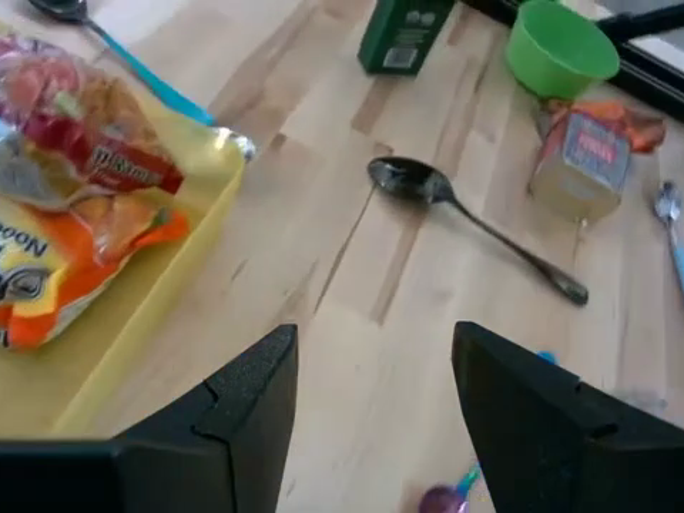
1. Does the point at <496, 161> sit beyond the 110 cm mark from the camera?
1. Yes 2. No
2
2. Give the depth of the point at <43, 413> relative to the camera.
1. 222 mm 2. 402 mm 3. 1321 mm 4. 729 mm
1
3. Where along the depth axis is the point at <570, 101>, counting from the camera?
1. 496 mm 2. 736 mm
1
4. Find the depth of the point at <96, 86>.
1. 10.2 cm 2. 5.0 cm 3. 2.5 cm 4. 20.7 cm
4
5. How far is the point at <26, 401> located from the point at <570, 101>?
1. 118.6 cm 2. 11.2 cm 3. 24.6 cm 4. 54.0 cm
4
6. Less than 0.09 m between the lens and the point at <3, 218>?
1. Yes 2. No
2
